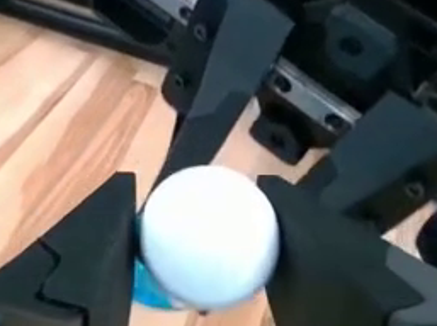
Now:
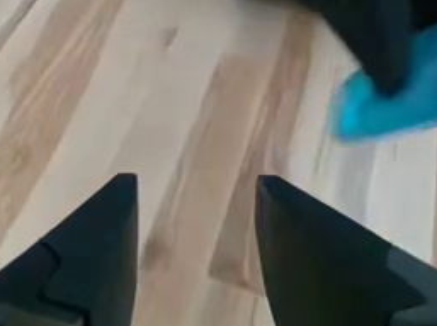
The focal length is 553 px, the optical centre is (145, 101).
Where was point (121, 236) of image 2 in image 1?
on the gripper
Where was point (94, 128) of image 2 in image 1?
hidden
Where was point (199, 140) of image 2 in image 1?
hidden
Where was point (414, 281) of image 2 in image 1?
on the gripper
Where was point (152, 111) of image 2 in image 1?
hidden
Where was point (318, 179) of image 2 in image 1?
hidden
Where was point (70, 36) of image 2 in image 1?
[91, 142]
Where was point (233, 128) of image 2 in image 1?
hidden
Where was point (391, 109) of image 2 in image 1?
out of view
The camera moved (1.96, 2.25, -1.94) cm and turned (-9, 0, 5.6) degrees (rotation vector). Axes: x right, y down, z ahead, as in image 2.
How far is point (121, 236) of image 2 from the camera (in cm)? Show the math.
Match in image 1: it moves with the camera, so can't triangulate
Depth ≈ 7.9 cm
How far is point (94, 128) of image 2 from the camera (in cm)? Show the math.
Match in image 1: hidden, so can't triangulate
Depth ≈ 41.8 cm
